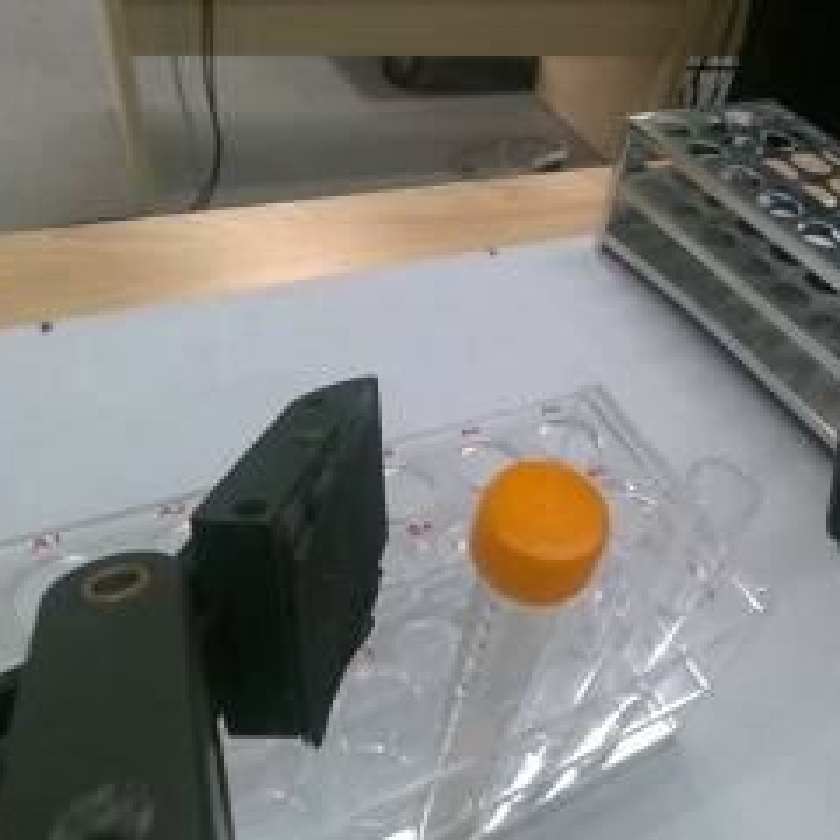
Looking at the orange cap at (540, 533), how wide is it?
About 0.7 inches
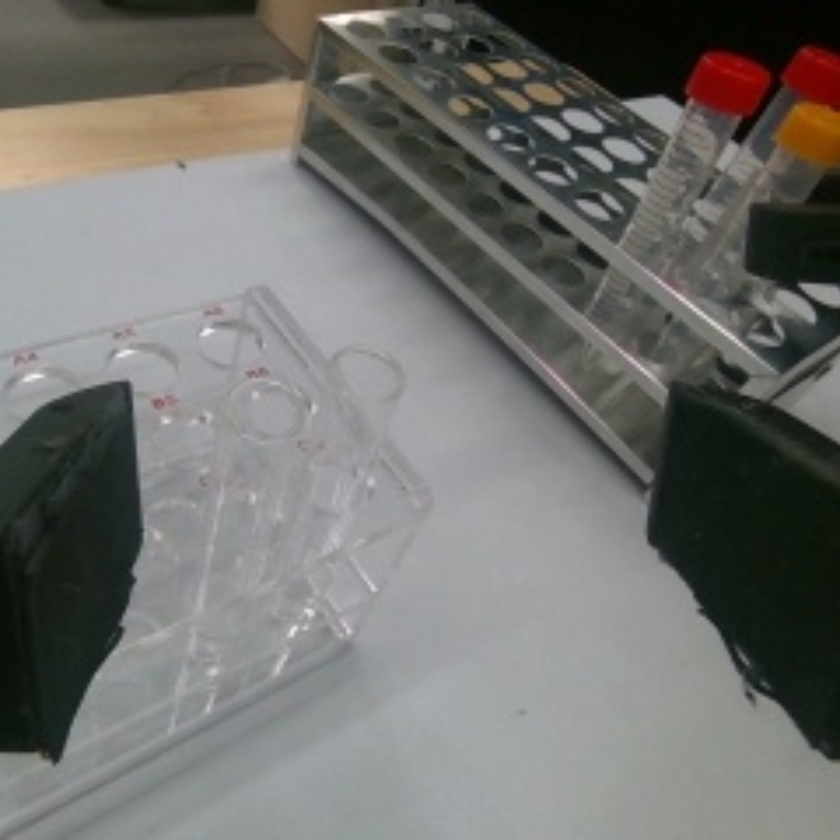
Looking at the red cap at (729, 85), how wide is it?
About 0.8 inches
